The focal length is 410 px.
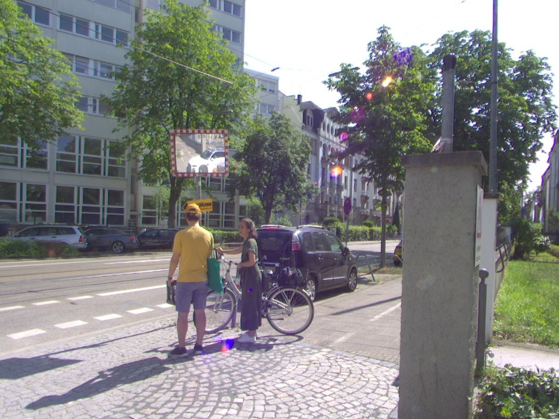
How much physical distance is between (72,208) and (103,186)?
274 cm

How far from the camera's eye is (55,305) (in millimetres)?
7846

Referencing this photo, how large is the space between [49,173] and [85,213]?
364cm

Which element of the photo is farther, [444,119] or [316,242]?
[316,242]

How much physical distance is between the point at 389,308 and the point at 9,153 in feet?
115

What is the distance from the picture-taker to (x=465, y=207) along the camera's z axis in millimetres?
2638

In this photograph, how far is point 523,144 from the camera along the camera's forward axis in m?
25.0

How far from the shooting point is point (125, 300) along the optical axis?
340 inches

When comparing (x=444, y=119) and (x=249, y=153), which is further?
(x=249, y=153)

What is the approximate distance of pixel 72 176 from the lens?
103ft

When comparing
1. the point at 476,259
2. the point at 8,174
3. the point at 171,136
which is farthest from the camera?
the point at 8,174

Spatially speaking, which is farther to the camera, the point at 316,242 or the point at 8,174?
the point at 8,174

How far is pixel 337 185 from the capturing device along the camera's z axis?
6836 centimetres

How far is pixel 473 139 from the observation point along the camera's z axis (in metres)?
25.7

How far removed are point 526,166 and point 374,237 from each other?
140 feet

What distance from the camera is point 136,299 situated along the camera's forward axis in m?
8.74

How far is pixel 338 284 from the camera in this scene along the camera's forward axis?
10209 millimetres

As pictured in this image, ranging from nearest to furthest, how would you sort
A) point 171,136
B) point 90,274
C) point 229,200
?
point 171,136 → point 90,274 → point 229,200

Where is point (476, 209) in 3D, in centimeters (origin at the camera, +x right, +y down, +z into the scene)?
(125, 0, 263)

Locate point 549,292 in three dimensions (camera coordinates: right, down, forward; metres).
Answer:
(6.12, 1.81, 9.26)

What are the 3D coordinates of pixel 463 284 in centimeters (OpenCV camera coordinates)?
(117, 46, 261)

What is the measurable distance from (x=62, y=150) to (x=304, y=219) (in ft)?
109

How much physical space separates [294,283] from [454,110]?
3.40 m
